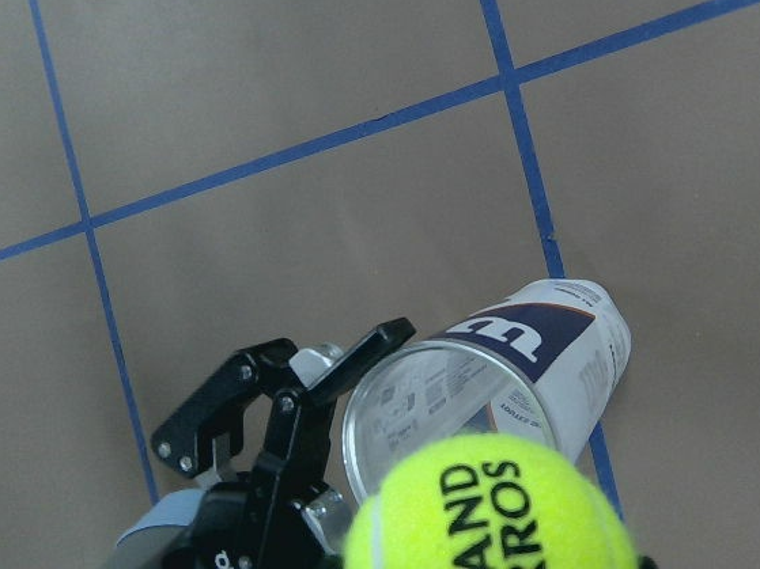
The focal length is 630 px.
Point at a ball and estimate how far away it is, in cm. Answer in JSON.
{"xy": [494, 508], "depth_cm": 12.3}
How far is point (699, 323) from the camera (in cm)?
36.1
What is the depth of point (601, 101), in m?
0.37
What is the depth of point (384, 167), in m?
0.43
